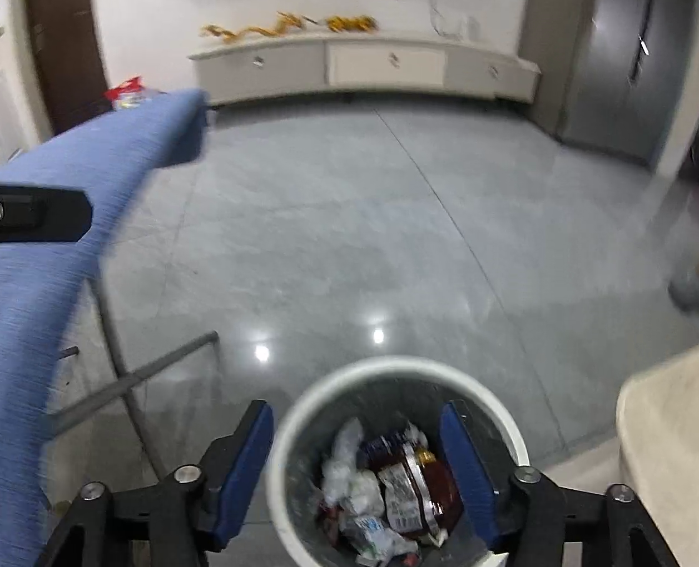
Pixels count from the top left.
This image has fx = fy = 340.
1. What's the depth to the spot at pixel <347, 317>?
71.0 cm
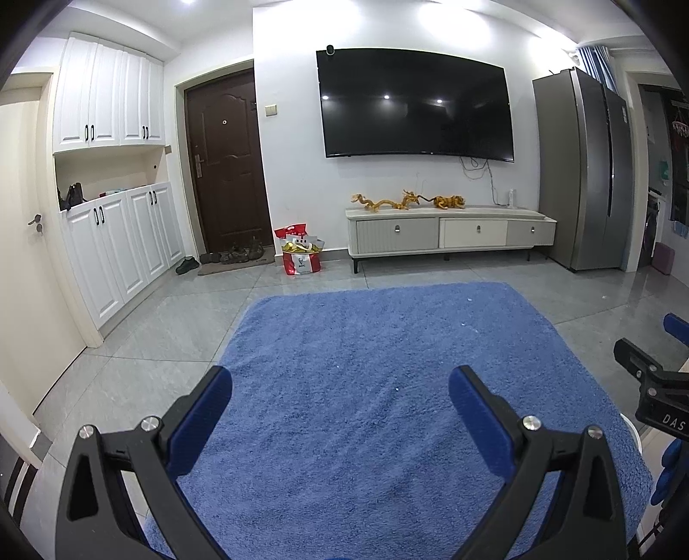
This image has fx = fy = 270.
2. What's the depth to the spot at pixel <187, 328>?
139.7 cm
